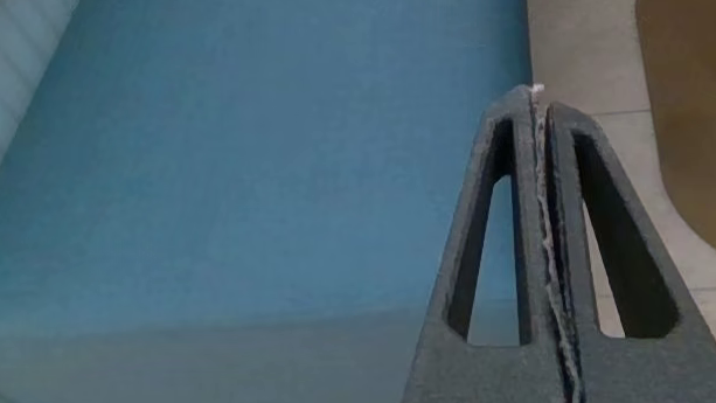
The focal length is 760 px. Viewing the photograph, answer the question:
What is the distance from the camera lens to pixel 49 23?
0.834 meters

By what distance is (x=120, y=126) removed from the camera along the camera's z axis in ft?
2.421

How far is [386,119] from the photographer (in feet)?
2.208

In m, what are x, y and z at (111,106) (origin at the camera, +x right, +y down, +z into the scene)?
(-0.232, -0.092, 0.759)

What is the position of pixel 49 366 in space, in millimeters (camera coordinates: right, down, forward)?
(-248, 133, 670)

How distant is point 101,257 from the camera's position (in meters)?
0.651

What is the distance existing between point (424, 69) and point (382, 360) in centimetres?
26.2

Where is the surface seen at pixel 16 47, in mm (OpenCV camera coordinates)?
(-330, -153, 786)

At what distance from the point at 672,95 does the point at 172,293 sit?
922 millimetres

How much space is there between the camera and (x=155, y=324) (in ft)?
1.990

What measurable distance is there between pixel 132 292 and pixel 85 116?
8.64 inches

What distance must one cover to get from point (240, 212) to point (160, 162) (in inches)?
4.02

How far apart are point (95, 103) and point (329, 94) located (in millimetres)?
234

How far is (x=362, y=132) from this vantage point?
66.9 cm

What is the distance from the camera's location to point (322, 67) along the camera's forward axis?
72.7 cm

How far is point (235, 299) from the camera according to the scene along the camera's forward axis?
597 mm

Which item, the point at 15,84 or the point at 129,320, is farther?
the point at 15,84

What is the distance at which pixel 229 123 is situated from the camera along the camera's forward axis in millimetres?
711

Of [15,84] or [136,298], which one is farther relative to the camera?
[15,84]

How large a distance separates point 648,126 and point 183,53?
2.485ft

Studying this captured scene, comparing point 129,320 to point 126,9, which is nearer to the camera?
point 129,320
